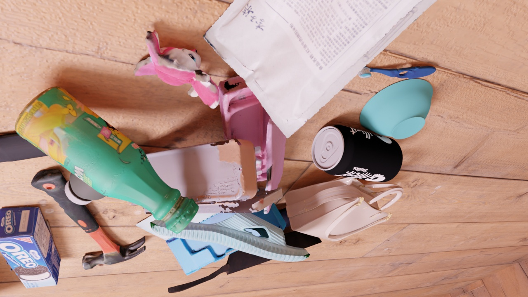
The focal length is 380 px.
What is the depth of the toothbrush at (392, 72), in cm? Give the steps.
Edges: (359, 73), (434, 72)
True size across the view ≈ 10.5 cm
Size in the image = √((434 - 359)² + (73 - 72)²) = 75 px
Depth = focal length · true size / size in the image = 380 · 10.5 / 75 = 53.2 cm
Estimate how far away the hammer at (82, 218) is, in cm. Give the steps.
Edges: (34, 175), (136, 256)
True size across the view ≈ 22.8 cm
Size in the image = √((136 - 34)² + (256 - 175)²) = 130 px
Depth = focal length · true size / size in the image = 380 · 22.8 / 130 = 66.6 cm
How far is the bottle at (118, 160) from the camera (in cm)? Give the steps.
Edges: (28, 103), (188, 222)
True size across the view ≈ 22.8 cm
Size in the image = √((188 - 28)² + (222 - 103)²) = 199 px
Depth = focal length · true size / size in the image = 380 · 22.8 / 199 = 43.5 cm
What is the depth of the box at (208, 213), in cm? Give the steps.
Edges: (137, 226), (280, 190)
True size across the view ≈ 29.0 cm
Size in the image = √((280 - 137)² + (226 - 190)²) = 147 px
Depth = focal length · true size / size in the image = 380 · 29.0 / 147 = 75.0 cm
